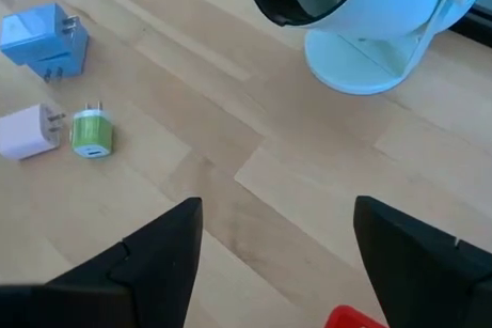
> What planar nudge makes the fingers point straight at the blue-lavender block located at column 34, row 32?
21.2 centimetres left / 4.9 centimetres up
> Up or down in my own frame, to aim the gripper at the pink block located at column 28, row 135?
Down
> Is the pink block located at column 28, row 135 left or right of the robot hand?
Left
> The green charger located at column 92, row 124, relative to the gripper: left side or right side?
Left
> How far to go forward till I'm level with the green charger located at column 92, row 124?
19.8 centimetres
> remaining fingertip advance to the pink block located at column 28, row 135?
20.2 centimetres
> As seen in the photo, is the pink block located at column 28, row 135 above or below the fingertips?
Above
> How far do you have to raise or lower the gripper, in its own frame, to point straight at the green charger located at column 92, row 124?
2.7 centimetres down
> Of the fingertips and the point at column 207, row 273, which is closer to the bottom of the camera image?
The point at column 207, row 273
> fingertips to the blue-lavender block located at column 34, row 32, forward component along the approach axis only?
24.2 centimetres
